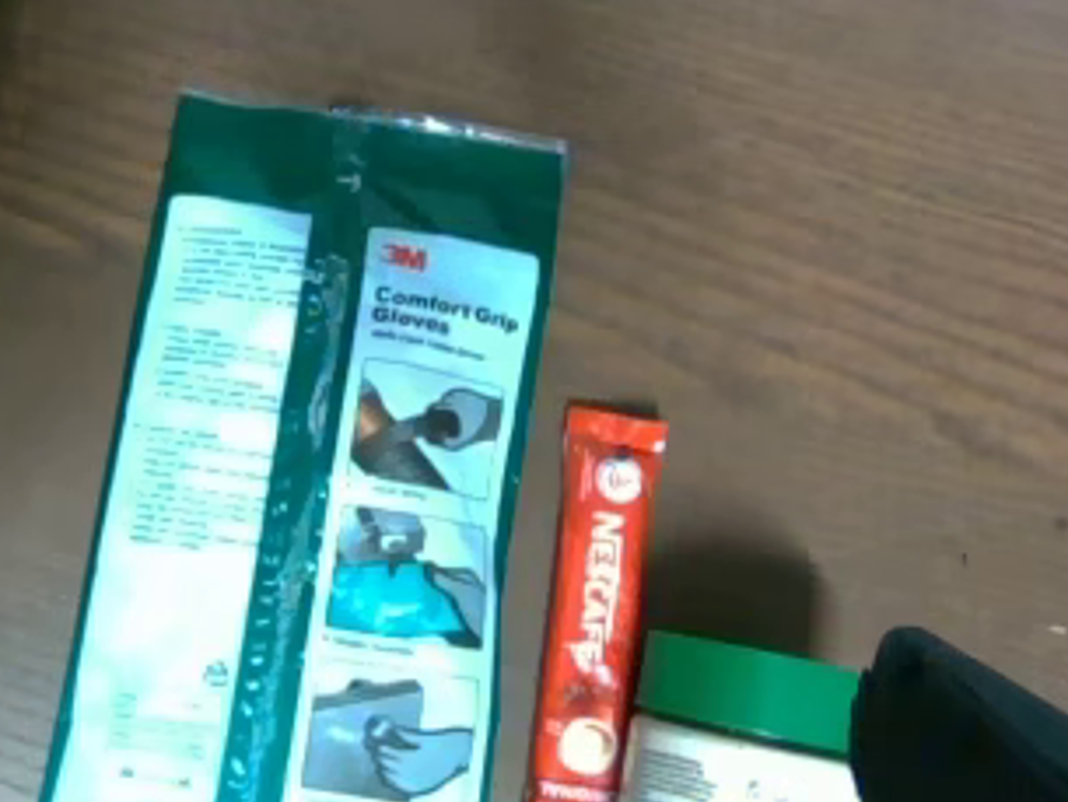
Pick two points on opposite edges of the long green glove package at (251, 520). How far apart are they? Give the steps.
True size ≈ 12.8 cm
Edges: (104, 503), (500, 549)
Size in the image = √((500 - 104)² + (549 - 503)²) = 399 px
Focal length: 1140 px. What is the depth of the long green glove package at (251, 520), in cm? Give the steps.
Distance from the camera = focal length · true size / size in the image = 1140 · 12.8 / 399 = 36.6 cm
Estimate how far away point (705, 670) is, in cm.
31.5
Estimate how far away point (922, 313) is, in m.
0.404
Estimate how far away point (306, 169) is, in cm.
39.7
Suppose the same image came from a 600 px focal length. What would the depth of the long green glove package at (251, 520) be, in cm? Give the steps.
Distance from the camera = focal length · true size / size in the image = 600 · 12.8 / 399 = 19.2 cm
